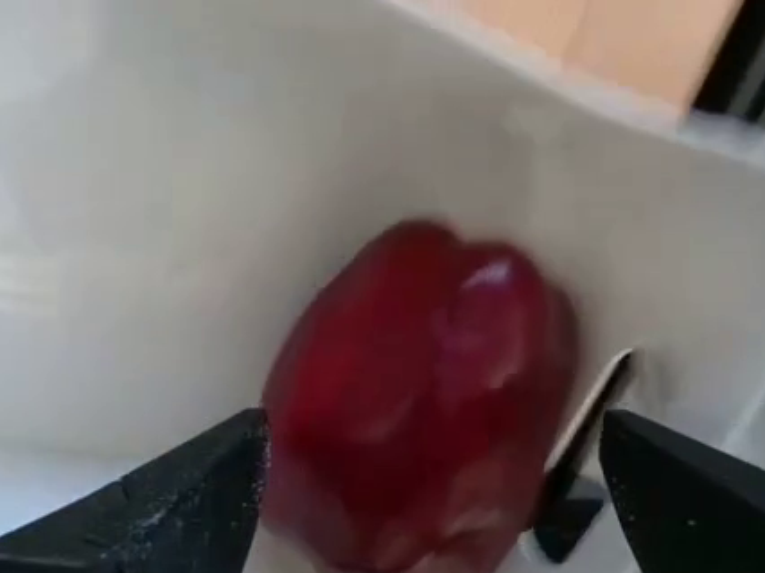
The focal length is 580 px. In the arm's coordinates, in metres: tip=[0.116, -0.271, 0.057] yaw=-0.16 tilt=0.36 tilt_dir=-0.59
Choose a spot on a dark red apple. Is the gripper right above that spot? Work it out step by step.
Dark red apple: pixel (421, 423)
Going straight down, the gripper lands at: (416, 405)
Offset right in the image ≈ 0.001 m
Offset up in the image ≈ -0.004 m
Image right, in the arm's axes = (cos(yaw), sin(yaw)) = (cos(-0.16), sin(-0.16)) = (0.987, -0.159)
Image up, in the arm's axes = (-sin(yaw), cos(yaw)) = (0.159, 0.987)
Move = offset right × image right + offset up × image up = 0.001 × (0.987, -0.159) + (-0.004) × (0.159, 0.987) = (0.000, -0.004) m
Target = tip + move = (0.116, -0.271) + (0.000, -0.004) = (0.116, -0.275) m
Distance to move = √(0.000² + (-0.004)²) = 0.004 m
Lined up (within 0.02 m)? 0.004 < 0.02, so yes
